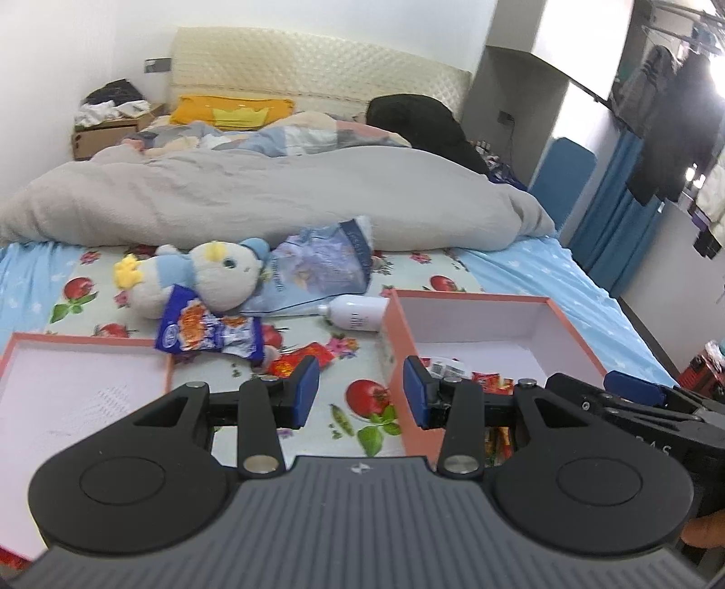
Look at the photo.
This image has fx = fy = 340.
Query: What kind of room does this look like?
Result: Bedroom
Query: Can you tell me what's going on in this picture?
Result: A black gripper is poised over a bed where snack packets, a plush toy, a white bottle and a shallow open box lie on a strawberry-patterned cloth, with another gripper arm at the right.
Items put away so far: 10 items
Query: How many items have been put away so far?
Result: 10 items
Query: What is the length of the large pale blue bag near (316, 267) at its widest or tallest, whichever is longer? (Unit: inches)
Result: Around 8.1 inches long.
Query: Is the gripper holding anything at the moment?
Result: No, nothing
